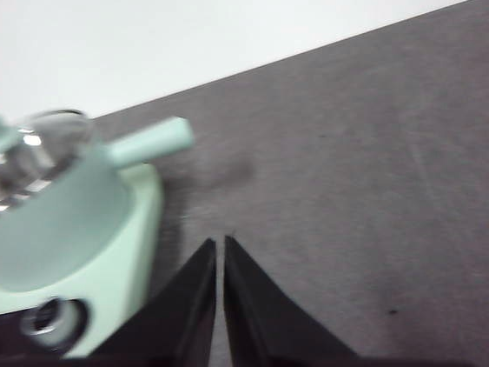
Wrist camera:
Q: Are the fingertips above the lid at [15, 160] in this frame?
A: No.
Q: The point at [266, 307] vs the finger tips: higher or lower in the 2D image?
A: In the 2D image, the point at [266, 307] appears lower than the finger tips.
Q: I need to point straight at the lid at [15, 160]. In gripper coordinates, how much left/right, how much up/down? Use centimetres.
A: It's 17 centimetres left and 5 centimetres down.
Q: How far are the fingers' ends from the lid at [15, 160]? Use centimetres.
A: Distance from the fingertips to the lid at [15, 160]: 28 centimetres.
